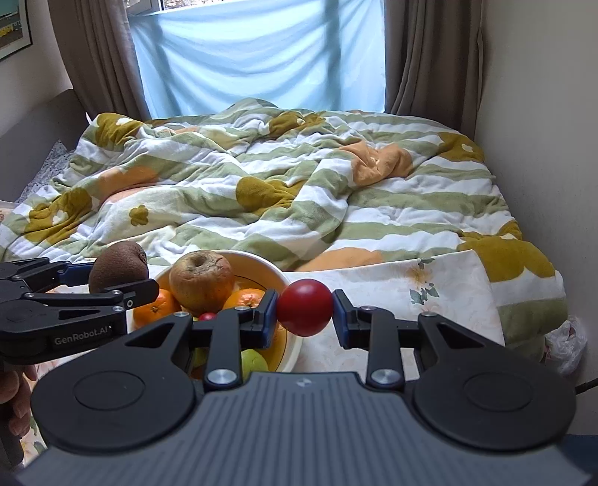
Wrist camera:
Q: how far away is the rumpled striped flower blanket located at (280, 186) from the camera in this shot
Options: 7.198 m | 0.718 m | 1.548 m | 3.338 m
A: 0.718 m
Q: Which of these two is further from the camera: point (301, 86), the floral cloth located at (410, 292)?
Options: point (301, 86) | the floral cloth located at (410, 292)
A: point (301, 86)
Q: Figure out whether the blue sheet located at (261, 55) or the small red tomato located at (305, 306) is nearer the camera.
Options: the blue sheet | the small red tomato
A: the small red tomato
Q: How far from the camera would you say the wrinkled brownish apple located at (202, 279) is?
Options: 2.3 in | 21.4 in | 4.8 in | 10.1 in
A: 10.1 in
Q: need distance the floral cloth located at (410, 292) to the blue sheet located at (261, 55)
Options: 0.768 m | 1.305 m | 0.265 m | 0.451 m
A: 1.305 m
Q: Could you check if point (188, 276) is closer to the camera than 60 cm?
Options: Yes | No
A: Yes
